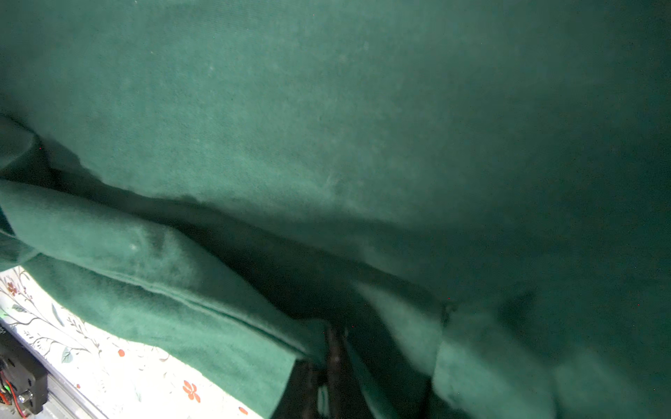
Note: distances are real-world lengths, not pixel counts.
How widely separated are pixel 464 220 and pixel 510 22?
0.065 metres

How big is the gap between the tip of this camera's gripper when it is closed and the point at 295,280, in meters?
0.032

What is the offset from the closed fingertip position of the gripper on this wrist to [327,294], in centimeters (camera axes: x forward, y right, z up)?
(2.3, 0.3, 0.9)

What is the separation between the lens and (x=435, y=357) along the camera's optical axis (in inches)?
4.31

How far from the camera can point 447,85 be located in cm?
8.6

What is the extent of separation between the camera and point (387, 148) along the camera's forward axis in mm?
96

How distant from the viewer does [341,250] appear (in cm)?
11.0

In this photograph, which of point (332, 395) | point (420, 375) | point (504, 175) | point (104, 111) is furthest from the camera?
point (104, 111)

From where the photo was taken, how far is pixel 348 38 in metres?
0.091

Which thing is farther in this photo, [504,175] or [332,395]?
[504,175]

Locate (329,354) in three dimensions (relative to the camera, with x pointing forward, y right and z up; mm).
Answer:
(79, 2, -48)

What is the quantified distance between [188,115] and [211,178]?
3.1 centimetres

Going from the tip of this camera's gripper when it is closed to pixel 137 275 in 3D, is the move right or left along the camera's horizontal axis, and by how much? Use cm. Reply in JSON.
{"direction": "left", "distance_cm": 9.0}

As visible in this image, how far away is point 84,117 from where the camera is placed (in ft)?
0.462

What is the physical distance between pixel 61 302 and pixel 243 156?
0.161 meters

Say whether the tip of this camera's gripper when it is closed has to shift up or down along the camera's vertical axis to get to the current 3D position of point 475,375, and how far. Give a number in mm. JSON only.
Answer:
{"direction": "down", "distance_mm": 20}

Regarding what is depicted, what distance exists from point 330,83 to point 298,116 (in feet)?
0.060

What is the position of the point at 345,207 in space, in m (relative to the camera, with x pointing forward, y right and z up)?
(0.104, 0.010, -0.002)

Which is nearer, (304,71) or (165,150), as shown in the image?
(304,71)

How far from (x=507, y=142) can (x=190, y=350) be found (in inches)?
7.57

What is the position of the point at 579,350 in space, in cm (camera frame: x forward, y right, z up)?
(8.9, 9.7, -5.2)

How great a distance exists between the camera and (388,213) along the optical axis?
0.101 meters

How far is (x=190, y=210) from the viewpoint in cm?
12.7

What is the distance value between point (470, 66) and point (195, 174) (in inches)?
5.05

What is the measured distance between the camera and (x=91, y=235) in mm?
124

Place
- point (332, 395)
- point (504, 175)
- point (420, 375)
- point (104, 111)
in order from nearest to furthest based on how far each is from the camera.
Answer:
point (332, 395) → point (504, 175) → point (420, 375) → point (104, 111)

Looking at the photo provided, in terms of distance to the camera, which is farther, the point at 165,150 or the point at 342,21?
the point at 165,150
